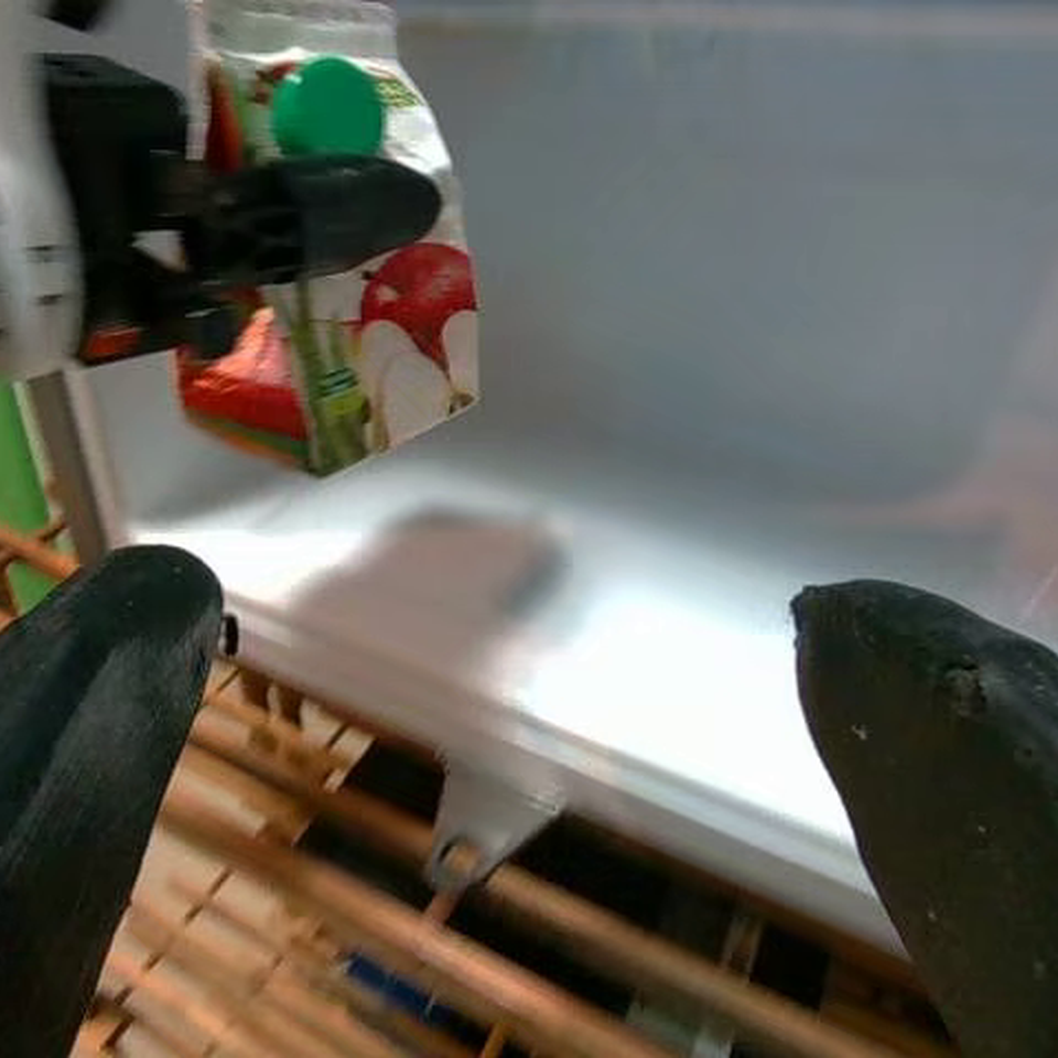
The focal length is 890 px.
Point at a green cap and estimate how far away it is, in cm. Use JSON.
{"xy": [327, 111], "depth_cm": 21.9}
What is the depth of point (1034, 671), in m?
0.070
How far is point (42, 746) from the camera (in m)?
0.063
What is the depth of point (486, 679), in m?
0.280
